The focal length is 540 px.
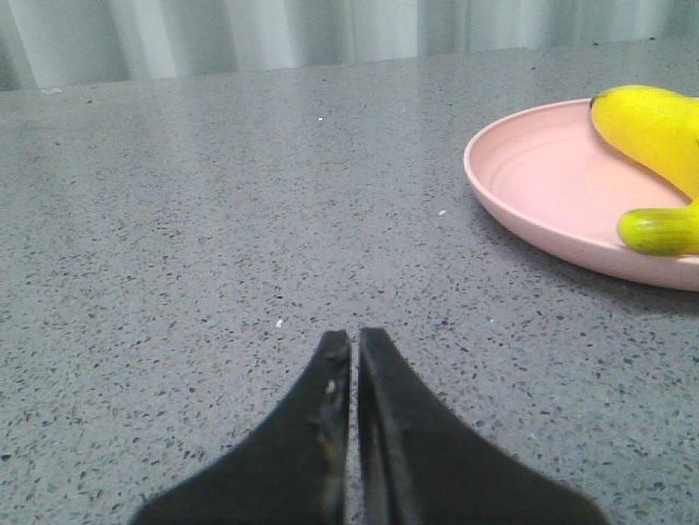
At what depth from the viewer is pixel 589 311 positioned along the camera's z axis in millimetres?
218

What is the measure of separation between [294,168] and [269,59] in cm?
33.4

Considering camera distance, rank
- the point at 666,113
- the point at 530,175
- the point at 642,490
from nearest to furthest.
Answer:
the point at 642,490 → the point at 666,113 → the point at 530,175

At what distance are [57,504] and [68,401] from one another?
0.04m

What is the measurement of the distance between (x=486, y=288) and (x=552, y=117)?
0.16m

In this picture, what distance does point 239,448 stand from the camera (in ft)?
0.22

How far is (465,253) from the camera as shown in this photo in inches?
10.33

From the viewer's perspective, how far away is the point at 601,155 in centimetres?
33.2

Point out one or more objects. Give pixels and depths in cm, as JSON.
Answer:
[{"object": "pink plate", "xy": [546, 185], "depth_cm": 30.8}, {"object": "banana", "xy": [655, 131], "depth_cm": 28.4}]

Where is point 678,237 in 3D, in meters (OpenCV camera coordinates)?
(0.116, -0.001, 0.192)

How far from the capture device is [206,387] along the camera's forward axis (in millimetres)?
201

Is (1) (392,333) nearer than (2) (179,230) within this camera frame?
Yes

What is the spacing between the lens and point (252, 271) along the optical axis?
0.871 ft

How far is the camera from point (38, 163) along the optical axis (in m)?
0.43

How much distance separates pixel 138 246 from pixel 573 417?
23.2cm

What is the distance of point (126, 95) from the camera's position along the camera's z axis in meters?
0.59

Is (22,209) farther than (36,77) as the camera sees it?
No

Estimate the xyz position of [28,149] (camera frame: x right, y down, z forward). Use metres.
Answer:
(-0.273, -0.078, 0.462)
